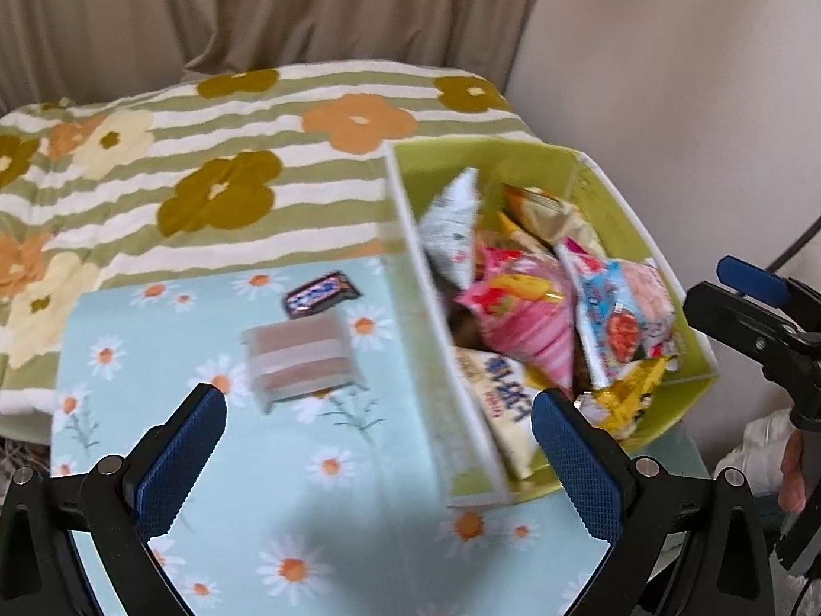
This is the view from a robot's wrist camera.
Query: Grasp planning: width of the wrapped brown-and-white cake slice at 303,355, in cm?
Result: Roughly 9.6 cm.
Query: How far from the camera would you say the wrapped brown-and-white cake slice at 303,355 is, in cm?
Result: Estimated at 30.5 cm.
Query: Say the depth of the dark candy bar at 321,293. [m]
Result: 0.362 m, roughly.
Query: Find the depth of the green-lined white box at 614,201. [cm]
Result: Looks like 33.6 cm.
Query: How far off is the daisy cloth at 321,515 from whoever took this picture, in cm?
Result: I'd say 25.9 cm.
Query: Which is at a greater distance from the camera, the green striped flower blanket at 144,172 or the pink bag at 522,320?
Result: The green striped flower blanket.
